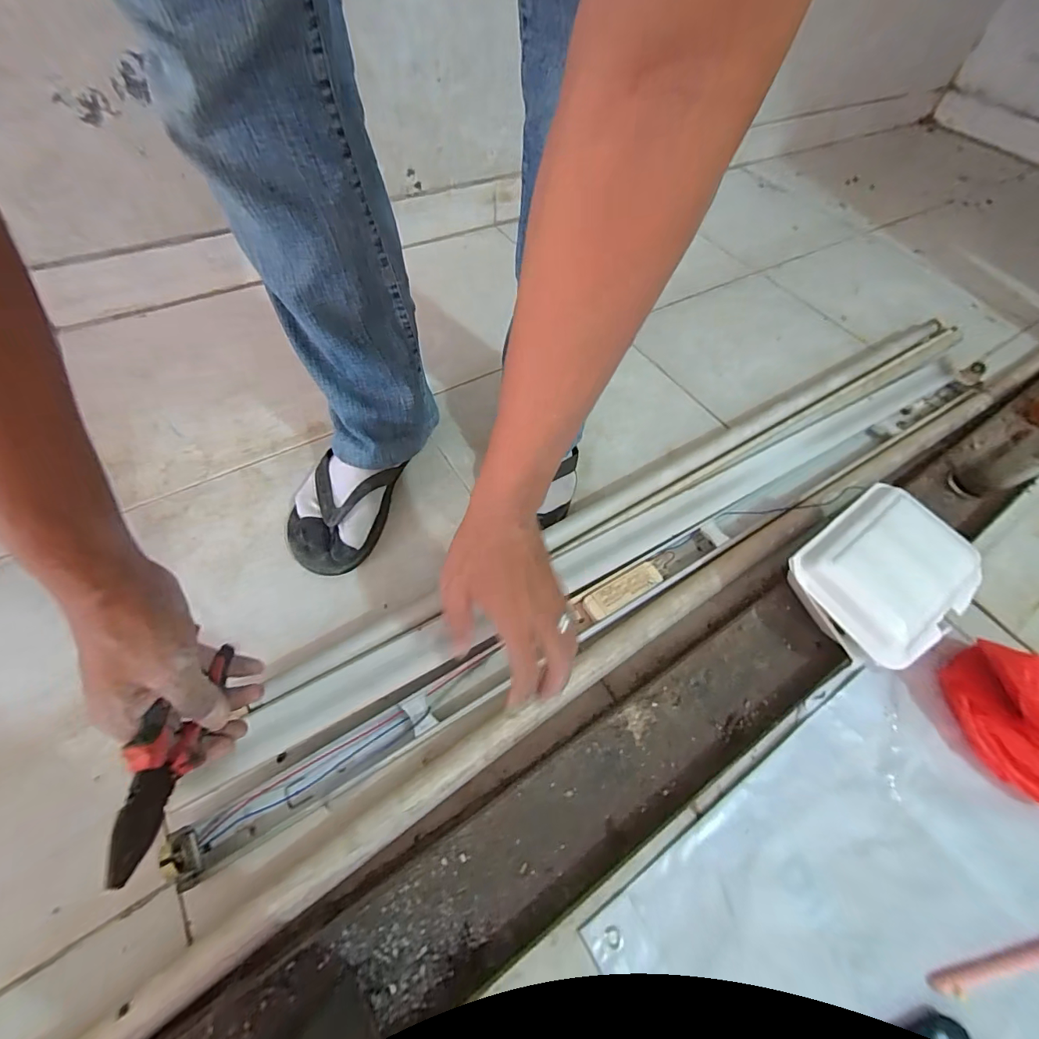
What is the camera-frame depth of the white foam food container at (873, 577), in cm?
46.3
